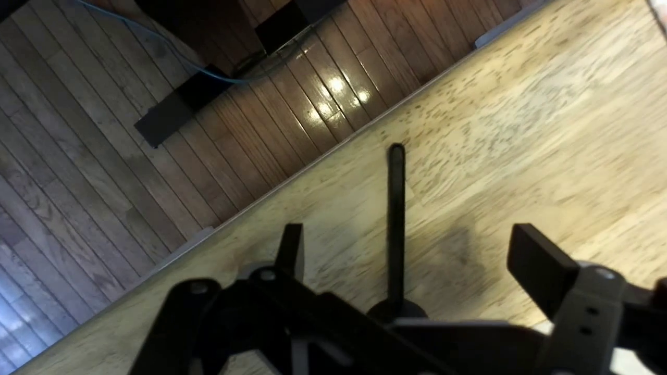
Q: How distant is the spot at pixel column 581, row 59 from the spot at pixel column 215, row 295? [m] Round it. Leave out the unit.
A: 0.19
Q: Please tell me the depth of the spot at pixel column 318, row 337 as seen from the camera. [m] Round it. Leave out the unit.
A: 0.09
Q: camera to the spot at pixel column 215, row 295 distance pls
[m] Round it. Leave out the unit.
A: 0.10
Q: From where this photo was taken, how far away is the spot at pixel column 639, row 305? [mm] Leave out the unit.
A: 111
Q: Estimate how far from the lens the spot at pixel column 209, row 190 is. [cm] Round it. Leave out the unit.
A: 112
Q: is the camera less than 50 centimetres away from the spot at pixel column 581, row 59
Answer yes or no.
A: yes
